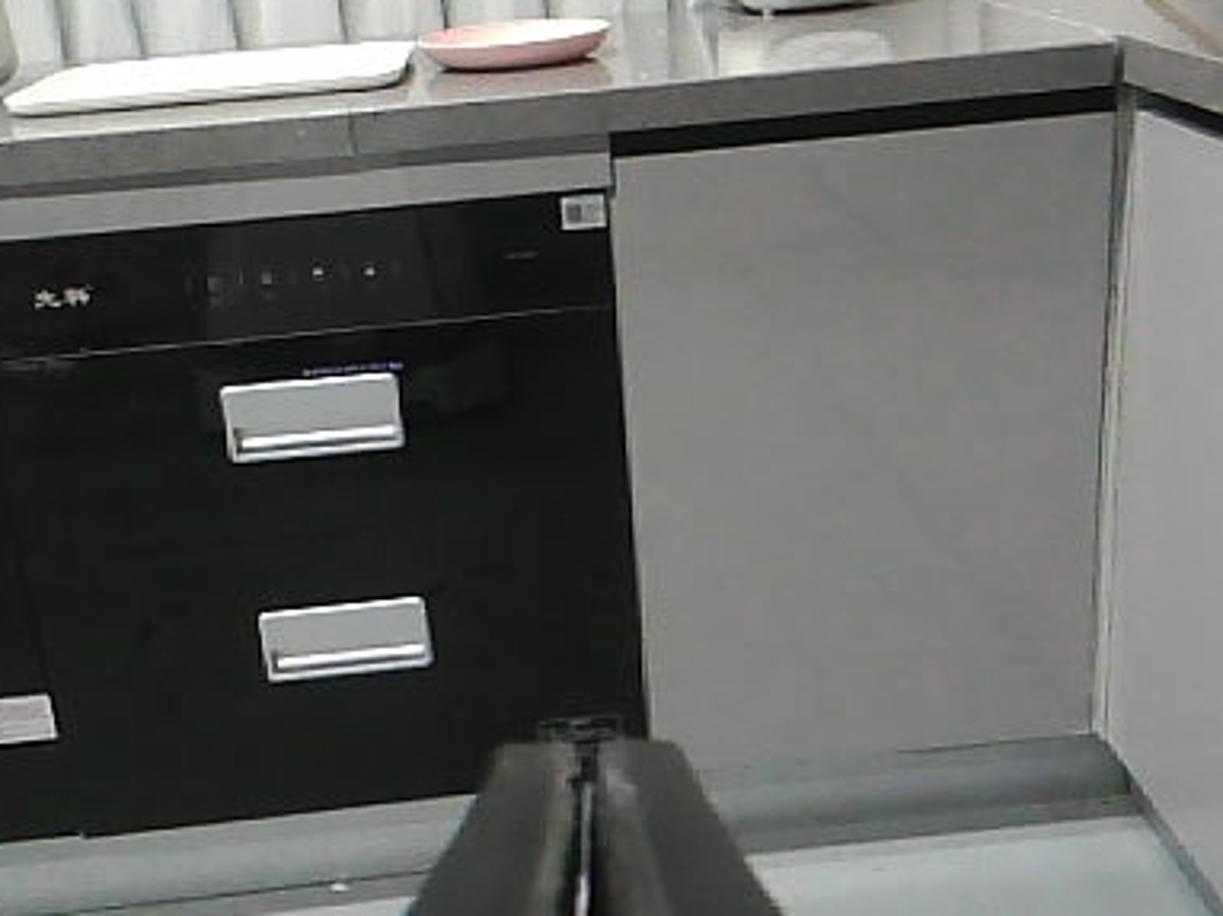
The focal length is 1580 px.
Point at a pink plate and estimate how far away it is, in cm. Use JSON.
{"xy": [515, 43], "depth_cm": 154.1}
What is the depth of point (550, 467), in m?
1.541
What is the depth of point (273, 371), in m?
1.483
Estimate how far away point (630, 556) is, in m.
1.585
